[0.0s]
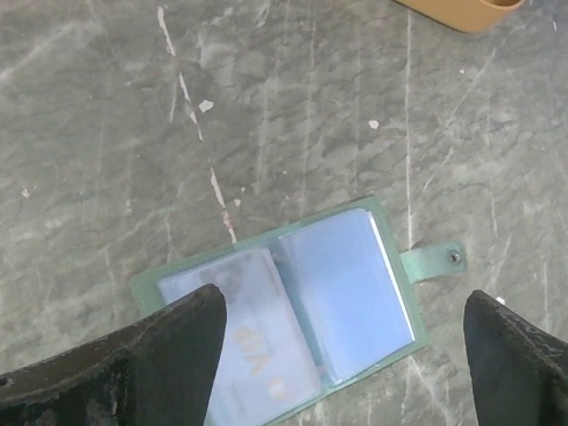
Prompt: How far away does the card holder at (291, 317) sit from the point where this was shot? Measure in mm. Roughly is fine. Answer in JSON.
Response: {"answer_mm": 290}

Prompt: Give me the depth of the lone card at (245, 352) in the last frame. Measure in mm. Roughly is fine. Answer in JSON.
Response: {"answer_mm": 278}

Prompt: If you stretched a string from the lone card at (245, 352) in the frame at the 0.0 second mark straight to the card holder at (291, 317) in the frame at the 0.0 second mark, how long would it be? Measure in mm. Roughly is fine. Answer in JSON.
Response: {"answer_mm": 33}

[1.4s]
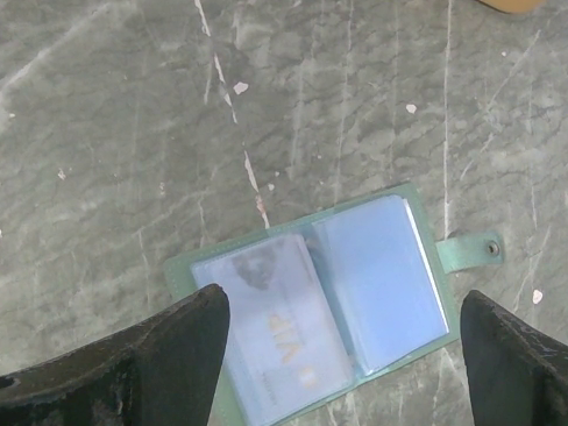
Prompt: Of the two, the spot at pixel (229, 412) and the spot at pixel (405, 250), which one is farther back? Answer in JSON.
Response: {"answer": "spot at pixel (405, 250)"}

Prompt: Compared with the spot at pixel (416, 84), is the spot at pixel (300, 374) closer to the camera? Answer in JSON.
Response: {"answer": true}

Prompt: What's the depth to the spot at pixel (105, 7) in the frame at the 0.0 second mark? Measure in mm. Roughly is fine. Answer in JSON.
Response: {"answer_mm": 306}

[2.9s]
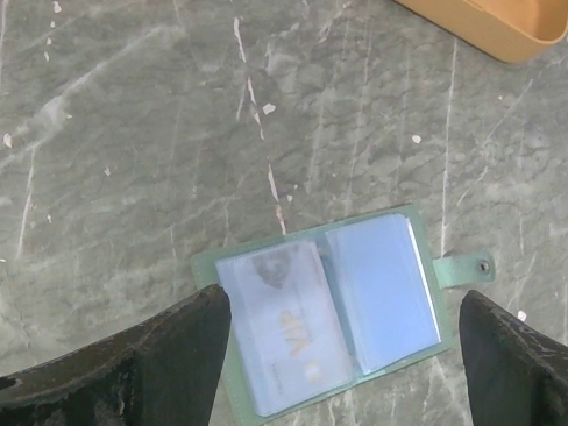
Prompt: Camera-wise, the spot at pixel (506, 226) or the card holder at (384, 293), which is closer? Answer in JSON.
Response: {"answer": "card holder at (384, 293)"}

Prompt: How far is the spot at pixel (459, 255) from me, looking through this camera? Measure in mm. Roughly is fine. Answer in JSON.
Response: {"answer_mm": 358}

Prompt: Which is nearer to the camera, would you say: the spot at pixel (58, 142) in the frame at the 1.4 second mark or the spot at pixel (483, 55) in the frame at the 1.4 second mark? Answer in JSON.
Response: {"answer": "spot at pixel (58, 142) in the frame at the 1.4 second mark"}

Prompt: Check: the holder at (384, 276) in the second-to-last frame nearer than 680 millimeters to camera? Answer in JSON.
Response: {"answer": true}

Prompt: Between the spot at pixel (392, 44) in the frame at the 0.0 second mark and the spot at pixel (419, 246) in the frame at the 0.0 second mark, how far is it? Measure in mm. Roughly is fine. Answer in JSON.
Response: {"answer_mm": 149}

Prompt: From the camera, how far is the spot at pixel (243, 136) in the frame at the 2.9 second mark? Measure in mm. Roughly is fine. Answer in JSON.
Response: {"answer_mm": 328}

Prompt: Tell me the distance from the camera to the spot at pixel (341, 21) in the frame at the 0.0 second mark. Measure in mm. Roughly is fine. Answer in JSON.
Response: {"answer_mm": 355}

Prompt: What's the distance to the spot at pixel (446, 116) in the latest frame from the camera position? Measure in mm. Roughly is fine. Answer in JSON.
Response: {"answer_mm": 381}

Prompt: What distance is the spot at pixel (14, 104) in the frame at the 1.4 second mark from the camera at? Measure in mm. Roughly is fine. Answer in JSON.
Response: {"answer_mm": 272}

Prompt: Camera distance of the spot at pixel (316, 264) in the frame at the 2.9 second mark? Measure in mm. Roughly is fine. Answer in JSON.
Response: {"answer_mm": 313}

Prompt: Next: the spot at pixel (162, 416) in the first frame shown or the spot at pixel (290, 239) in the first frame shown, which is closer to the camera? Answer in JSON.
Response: {"answer": "spot at pixel (162, 416) in the first frame shown"}

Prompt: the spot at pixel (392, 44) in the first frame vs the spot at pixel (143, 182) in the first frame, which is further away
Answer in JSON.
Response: {"answer": "spot at pixel (392, 44) in the first frame"}

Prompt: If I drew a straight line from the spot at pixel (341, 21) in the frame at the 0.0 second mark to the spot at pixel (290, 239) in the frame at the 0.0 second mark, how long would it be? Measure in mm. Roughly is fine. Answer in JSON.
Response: {"answer_mm": 164}

